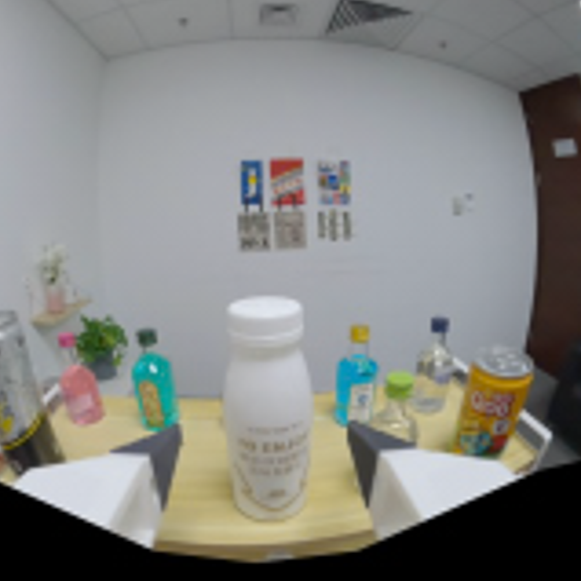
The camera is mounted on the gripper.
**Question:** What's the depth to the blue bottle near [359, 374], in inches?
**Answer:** The depth is 10.8 in.

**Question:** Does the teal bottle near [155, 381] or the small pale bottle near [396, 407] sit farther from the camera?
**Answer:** The teal bottle is deeper.

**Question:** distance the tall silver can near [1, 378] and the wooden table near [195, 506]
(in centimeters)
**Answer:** Straight line: 16.1 cm.

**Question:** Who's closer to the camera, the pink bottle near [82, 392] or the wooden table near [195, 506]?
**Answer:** It's the wooden table.

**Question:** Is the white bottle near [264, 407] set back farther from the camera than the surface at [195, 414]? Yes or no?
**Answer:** no

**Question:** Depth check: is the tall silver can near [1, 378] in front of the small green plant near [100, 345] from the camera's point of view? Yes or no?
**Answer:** yes

